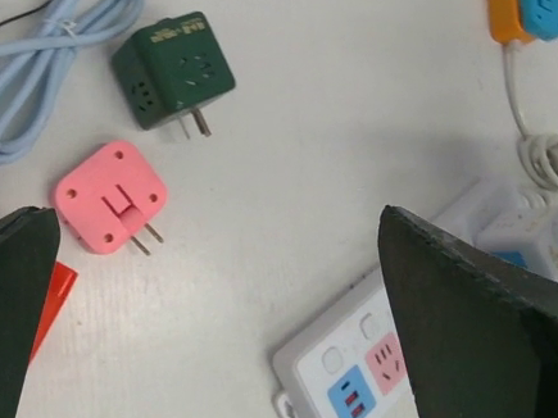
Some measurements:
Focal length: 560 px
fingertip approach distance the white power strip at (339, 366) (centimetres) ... 5
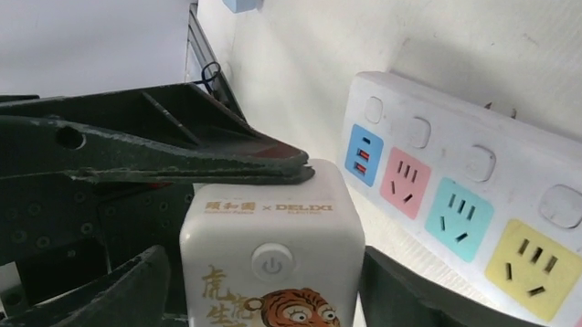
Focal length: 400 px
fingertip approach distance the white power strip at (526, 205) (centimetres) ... 2
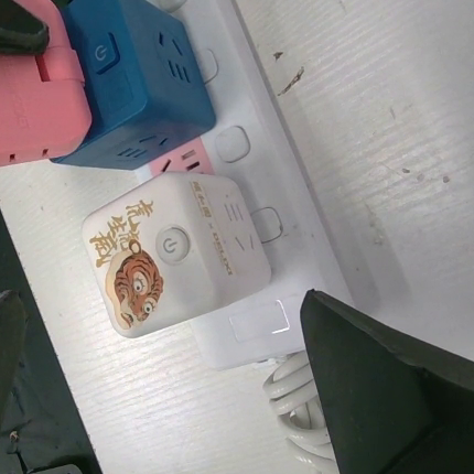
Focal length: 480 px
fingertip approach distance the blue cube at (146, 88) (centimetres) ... 8
